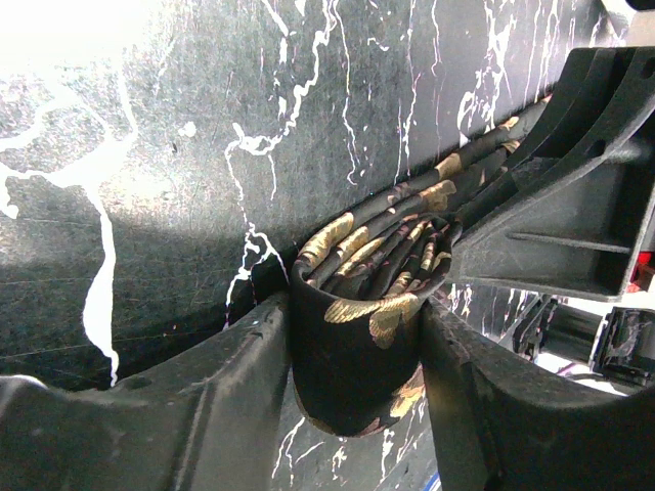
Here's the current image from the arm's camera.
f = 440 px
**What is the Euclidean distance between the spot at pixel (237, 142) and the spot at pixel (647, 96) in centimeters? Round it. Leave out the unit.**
15

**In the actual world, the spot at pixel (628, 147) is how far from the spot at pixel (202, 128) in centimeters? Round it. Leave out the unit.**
15

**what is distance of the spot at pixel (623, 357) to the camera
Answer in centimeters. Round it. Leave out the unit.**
43

